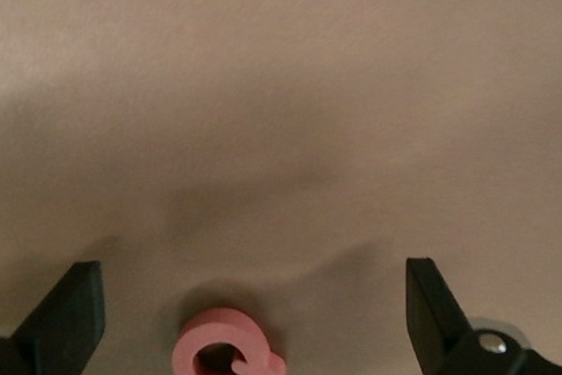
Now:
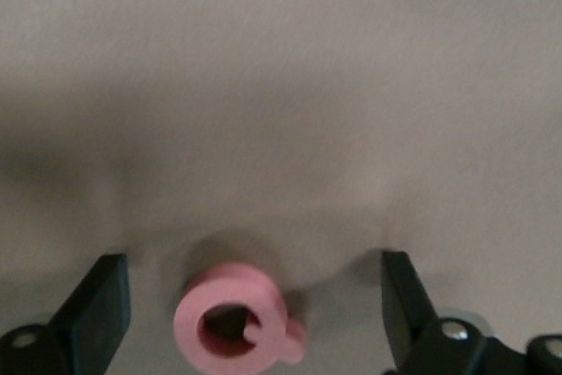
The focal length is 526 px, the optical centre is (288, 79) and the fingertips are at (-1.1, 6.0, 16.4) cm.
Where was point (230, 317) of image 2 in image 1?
[220, 354]
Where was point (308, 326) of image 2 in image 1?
[288, 358]
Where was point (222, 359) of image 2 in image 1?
out of view
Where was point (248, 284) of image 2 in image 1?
[234, 326]
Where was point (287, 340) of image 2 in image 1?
[270, 372]
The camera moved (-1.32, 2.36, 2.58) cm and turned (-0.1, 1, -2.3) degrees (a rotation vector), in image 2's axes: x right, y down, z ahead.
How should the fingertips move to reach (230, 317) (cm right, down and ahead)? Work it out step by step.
In image 1: (220, 354)
Lens distortion: small
Corrected for the turn = (220, 354) rotated by (0.1, -1, 2.3) degrees = (200, 350)
Shift in y = 350 - 317 = 33 px
Pixels from centre = 350 - 79 = 271 px
Depth = (focal length · move down - pixels from centre · move ahead) / shift = (526 · 2.36 - 271 · 2.58) / 33 = (1241.36 - 699.18) / 33 = 542.18 / 33 = 16.4 cm
Right of the camera = (x - centre x) · depth / focal length = (230 - 288) · 16.4 / 526 = -1.8 cm
Down from the camera = (y - centre y) · depth / focal length = (317 - 79) · 16.4 / 526 = 7.4 cm
Offset = (right, down, depth) - fingertips = (-1.8, 7.4, 16.4) - (-1.1, 6.0, 16.4) = (-0.7, 1.4, 0.0) cm
Between the fingers? maybe
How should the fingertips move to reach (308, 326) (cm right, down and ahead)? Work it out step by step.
In image 1: (288, 358)
Lens distortion: small
Corrected for the turn = (288, 358) rotated by (0.1, -1, 2.3) degrees = (268, 357)
Shift in x = 268 - 308 = -40 px
Pixels from centre = 268 - 288 = -20 px
Depth = (focal length · move right - pixels from centre · move ahead) / shift = (526 · (-1.32) - (-20) · 2.58) / (-40) = (-694.32 - (-51.6)) / (-40) = -642.72 / (-40) = 16.1 cm
Right of the camera = (x - centre x) · depth / focal length = (308 - 288) · 16.1 / 526 = 0.6 cm
Down from the camera = (y - centre y) · depth / focal length = (326 - 79) · 16.1 / 526 = 7.6 cm
Offset = (right, down, depth) - fingertips = (0.6, 7.6, 16.1) - (-1.1, 6.0, 16.4) = (1.7, 1.6, -0.3) cm
Between the fingers? maybe
